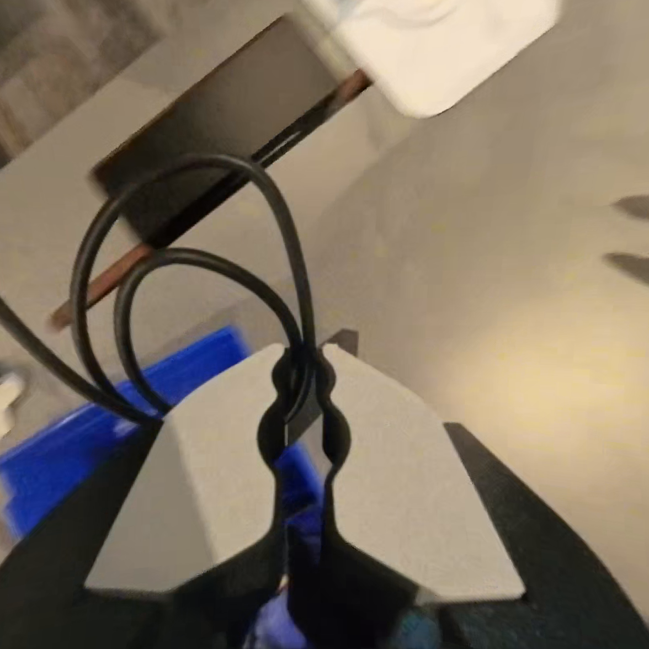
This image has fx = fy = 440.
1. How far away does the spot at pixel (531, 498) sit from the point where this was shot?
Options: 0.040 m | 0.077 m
0.077 m
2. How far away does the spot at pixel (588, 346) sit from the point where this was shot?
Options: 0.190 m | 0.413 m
0.413 m
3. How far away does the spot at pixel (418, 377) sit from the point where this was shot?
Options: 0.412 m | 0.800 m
0.412 m
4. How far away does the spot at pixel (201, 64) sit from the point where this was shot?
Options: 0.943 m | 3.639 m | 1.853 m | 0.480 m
0.480 m
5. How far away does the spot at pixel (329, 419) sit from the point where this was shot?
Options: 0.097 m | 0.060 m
0.097 m
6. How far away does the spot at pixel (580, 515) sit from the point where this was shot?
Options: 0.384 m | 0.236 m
0.384 m
